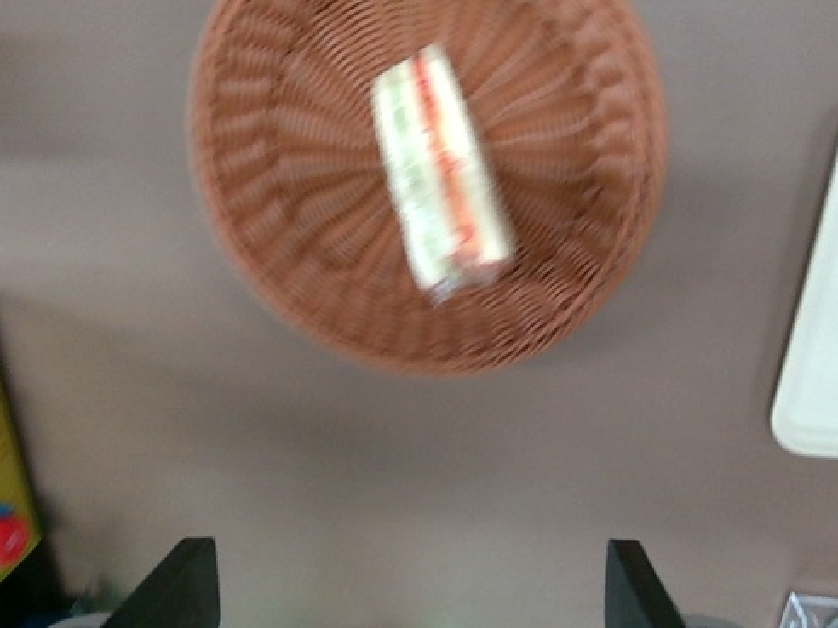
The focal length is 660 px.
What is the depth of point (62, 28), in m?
0.447
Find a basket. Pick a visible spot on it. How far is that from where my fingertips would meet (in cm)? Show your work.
Where the fingertips would meet: pixel (417, 548), depth: about 16.3 cm
Basket: pixel (334, 0), depth: about 40.9 cm
Ahead = object depth - fingertip depth = 40.9 - 16.3 = 24.6 cm
Right of the fingertips: about -7.0 cm
Down from the fingertips: about -26.2 cm
Straight-line distance = sqrt(ahead^2 + right^2 + down^2) = sqrt(24.6^2 + (-7.0)^2 + (-26.2)^2) = 36.6 cm
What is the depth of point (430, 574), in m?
0.614
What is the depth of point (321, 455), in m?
0.571
